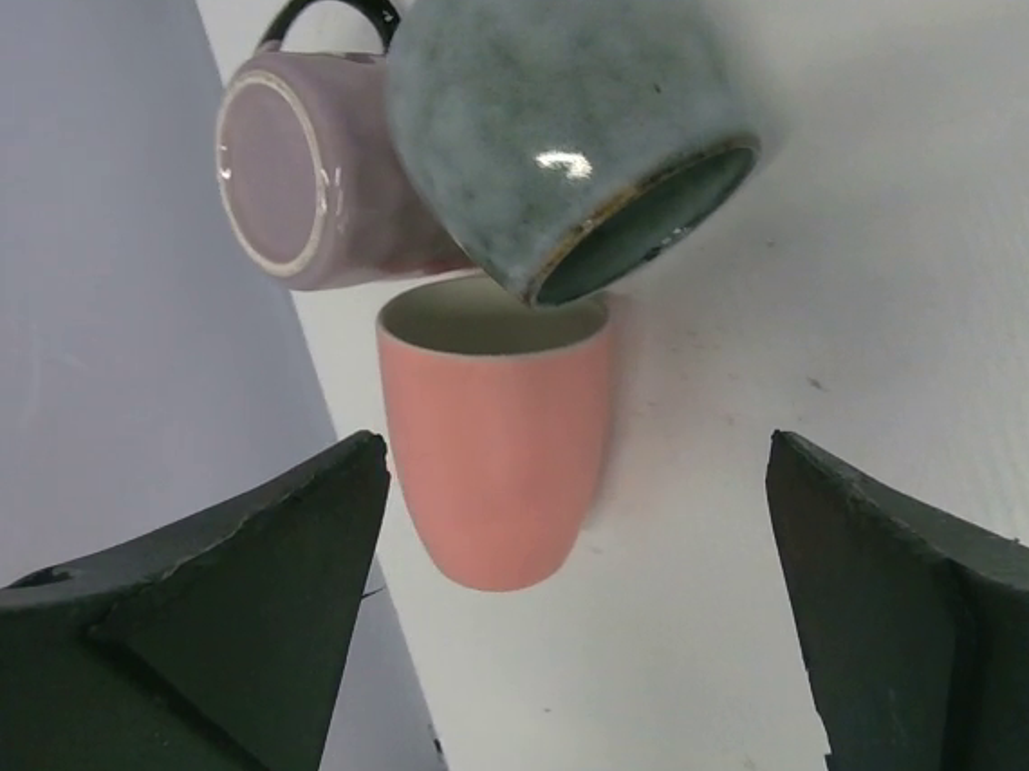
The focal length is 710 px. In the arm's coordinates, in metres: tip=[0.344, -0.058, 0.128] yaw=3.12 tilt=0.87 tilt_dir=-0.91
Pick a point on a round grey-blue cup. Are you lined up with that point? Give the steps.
Round grey-blue cup: at (562, 87)
Spot straight below the gripper: (782, 347)
Offset right in the picture ≈ -0.020 m
Offset up in the picture ≈ 0.075 m
Picture right, in the arm's axes = (cos(yaw), sin(yaw)) = (cos(3.12), sin(3.12)) = (-1.000, 0.022)
Picture up, in the arm's axes = (-sin(yaw), cos(yaw)) = (-0.022, -1.000)
Move = offset right × picture right + offset up × picture up = -0.020 × (-1.000, 0.022) + 0.075 × (-0.022, -1.000) = (0.018, -0.075) m
New position = tip + move = (0.344, -0.058) + (0.018, -0.075) = (0.362, -0.133) m
Distance to move = √(0.018² + (-0.075)²) = 0.077 m
Lined up (within 0.02 m)? 0.077 ≥ 0.02, so no
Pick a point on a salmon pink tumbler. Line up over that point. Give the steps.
Salmon pink tumbler: at (497, 446)
Spot straight below the gripper: (782, 347)
Offset right in the picture ≈ -0.064 m
Offset up in the picture ≈ -0.028 m
Picture right, in the arm's axes = (cos(yaw), sin(yaw)) = (cos(3.12), sin(3.12)) = (-1.000, 0.022)
Picture up, in the arm's axes = (-sin(yaw), cos(yaw)) = (-0.022, -1.000)
Move = offset right × picture right + offset up × picture up = -0.064 × (-1.000, 0.022) + (-0.028) × (-0.022, -1.000) = (0.065, 0.027) m
New position = tip + move = (0.344, -0.058) + (0.065, 0.027) = (0.409, -0.031) m
Distance to move = √(0.065² + 0.027²) = 0.070 m
Lined up already (within 0.02 m)? 0.070 ≥ 0.02, so no
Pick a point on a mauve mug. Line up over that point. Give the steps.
Mauve mug: at (298, 168)
Spot straight below the gripper: (782, 347)
Offset right in the picture ≈ -0.134 m
Offset up in the picture ≈ 0.058 m
Picture right, in the arm's axes = (cos(yaw), sin(yaw)) = (cos(3.12), sin(3.12)) = (-1.000, 0.022)
Picture up, in the arm's axes = (-sin(yaw), cos(yaw)) = (-0.022, -1.000)
Move = offset right × picture right + offset up × picture up = -0.134 × (-1.000, 0.022) + 0.058 × (-0.022, -1.000) = (0.133, -0.061) m
New position = tip + move = (0.344, -0.058) + (0.133, -0.061) = (0.477, -0.119) m
Distance to move = √(0.133² + (-0.061)²) = 0.146 m
Lined up already (within 0.02 m)? 0.146 ≥ 0.02, so no
